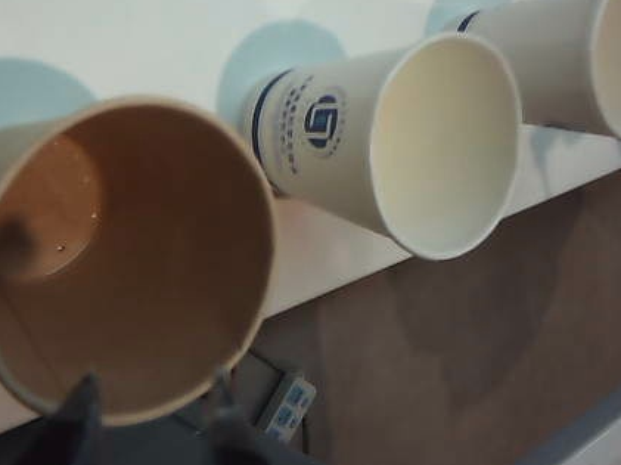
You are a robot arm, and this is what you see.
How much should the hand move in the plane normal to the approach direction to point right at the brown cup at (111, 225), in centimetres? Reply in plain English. The alignment correction needed for the brown cup at (111, 225) in the gripper frame is 3.2 cm left and 6.7 cm down.
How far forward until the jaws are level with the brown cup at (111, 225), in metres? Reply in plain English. In the gripper's forward direction, the gap from the tips to the brown cup at (111, 225) measures 0.132 m.
